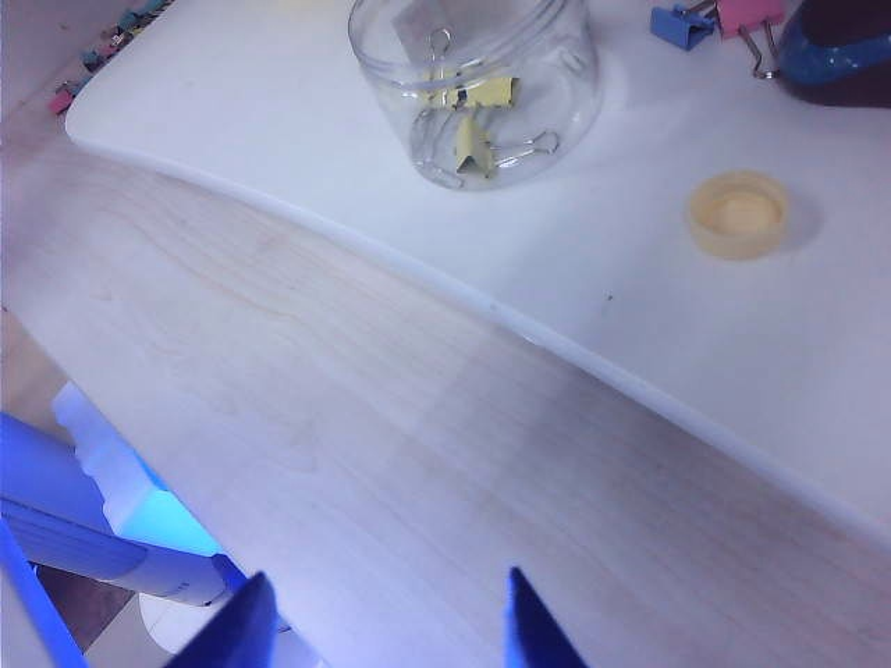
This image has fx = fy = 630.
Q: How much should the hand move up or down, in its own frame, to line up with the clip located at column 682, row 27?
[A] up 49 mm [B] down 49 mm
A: [A] up 49 mm
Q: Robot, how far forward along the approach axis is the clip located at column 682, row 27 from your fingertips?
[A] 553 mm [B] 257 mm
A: [B] 257 mm
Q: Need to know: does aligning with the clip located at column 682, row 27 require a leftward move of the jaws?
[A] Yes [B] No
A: [B] No
